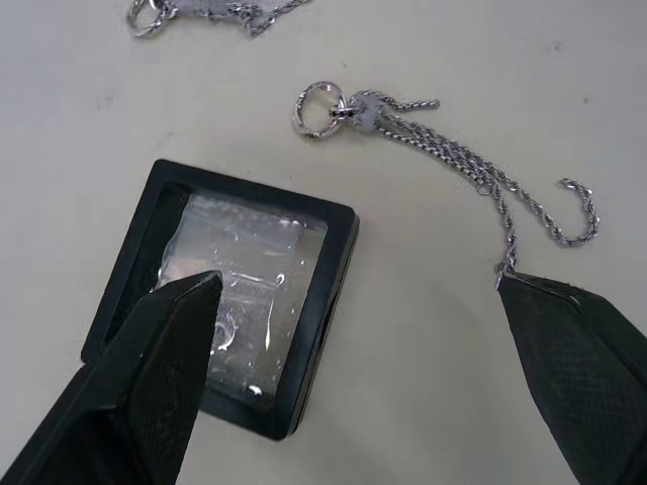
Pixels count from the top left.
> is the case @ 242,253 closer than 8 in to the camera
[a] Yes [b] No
a
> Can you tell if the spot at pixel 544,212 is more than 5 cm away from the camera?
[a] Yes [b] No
a
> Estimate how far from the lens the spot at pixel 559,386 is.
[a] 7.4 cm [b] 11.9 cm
a
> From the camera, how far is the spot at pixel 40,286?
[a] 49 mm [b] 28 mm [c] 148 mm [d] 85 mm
c
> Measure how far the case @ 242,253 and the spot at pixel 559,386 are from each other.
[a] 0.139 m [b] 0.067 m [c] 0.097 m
c
